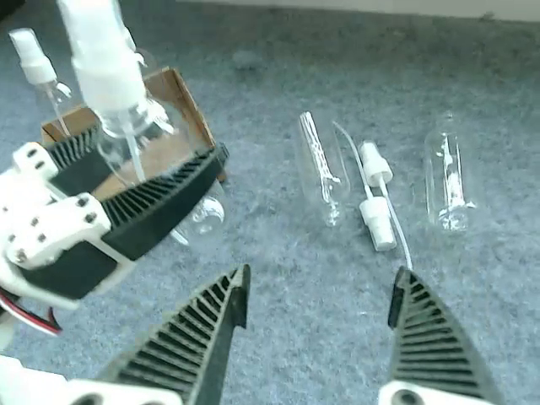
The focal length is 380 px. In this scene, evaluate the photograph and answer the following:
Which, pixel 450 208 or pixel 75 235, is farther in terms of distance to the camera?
pixel 450 208

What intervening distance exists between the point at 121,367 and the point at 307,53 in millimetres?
433

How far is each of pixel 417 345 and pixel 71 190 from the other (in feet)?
0.543

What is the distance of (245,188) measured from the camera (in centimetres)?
36.6

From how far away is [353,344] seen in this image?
0.277 metres

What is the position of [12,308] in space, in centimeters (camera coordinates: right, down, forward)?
(-10.2, 4.0, 14.5)

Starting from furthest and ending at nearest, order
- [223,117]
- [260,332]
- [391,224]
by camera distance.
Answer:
1. [223,117]
2. [391,224]
3. [260,332]

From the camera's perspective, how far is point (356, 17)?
1.549ft

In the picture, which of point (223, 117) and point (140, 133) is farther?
point (223, 117)

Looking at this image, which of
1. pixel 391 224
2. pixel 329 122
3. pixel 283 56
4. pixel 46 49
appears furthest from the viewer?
pixel 46 49

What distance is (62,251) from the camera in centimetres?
14.6

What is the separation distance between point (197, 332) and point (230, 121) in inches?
13.54

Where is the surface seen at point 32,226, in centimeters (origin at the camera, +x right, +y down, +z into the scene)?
(-9.4, 0.9, 14.6)

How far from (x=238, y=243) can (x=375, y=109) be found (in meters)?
0.196

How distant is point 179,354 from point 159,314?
9.68 inches

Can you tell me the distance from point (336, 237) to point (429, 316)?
0.226 metres

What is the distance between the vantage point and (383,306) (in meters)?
0.287

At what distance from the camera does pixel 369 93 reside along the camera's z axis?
404mm

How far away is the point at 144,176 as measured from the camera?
0.547 ft

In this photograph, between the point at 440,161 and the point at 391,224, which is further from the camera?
the point at 440,161

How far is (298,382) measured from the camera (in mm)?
270

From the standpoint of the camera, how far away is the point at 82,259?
6.00 inches

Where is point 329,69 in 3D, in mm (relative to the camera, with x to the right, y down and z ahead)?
(57, -152, 433)
